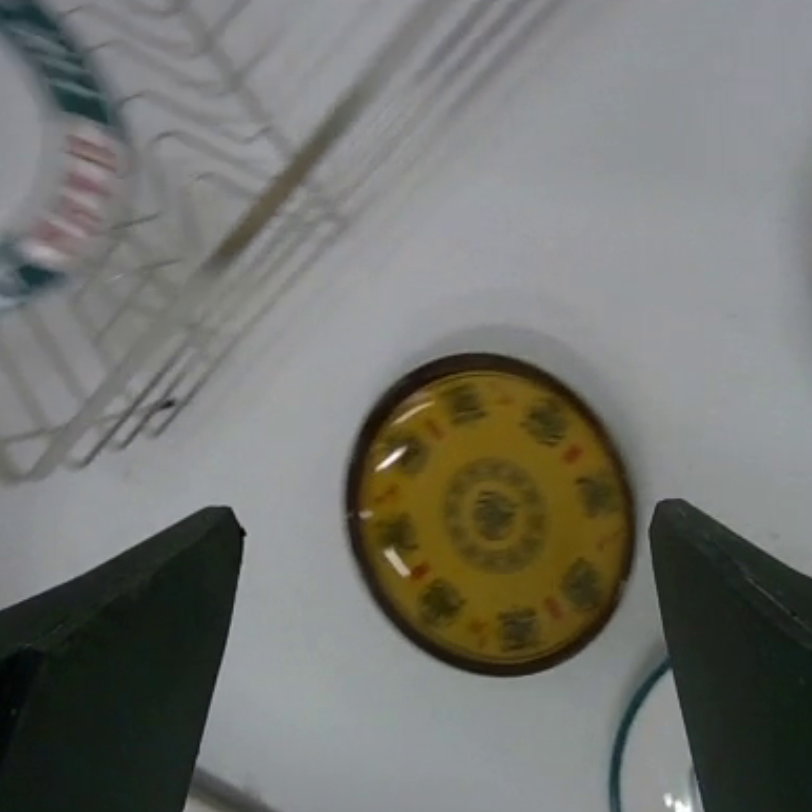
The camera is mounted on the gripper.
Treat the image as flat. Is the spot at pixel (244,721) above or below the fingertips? below
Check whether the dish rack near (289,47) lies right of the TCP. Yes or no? no
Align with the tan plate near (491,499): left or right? right
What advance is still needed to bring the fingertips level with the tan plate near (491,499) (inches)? roughly 6 inches
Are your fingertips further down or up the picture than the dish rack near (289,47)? down
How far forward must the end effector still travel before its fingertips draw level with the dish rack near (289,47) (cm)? roughly 34 centimeters
